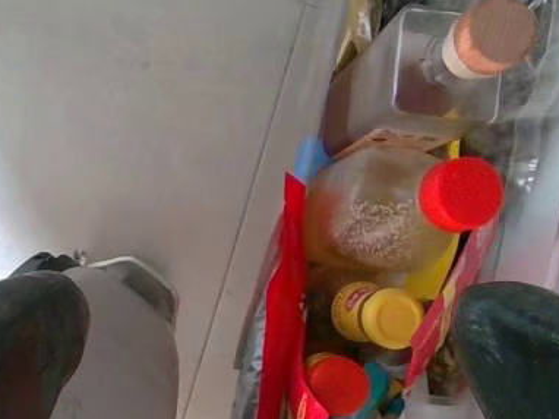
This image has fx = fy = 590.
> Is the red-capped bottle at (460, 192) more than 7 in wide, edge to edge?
No.
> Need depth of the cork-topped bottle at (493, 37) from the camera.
Approx. 11.5 in.
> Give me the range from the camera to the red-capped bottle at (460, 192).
Approx. 12.1 in.
